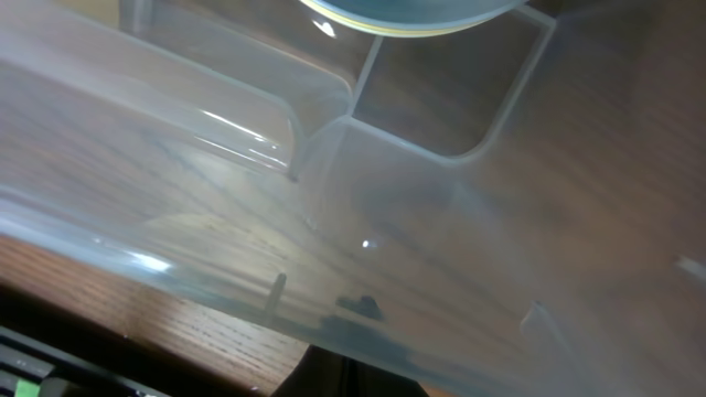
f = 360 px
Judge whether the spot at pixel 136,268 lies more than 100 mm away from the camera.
Yes.
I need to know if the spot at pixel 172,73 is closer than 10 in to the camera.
Yes.
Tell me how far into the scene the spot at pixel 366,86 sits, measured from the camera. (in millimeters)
172 mm from the camera.
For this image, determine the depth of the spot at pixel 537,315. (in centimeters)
Estimated at 21 cm.
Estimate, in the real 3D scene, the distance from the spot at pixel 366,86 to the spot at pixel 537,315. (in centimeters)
~16 cm
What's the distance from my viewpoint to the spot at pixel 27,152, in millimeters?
The camera is 187 mm from the spot at pixel 27,152.
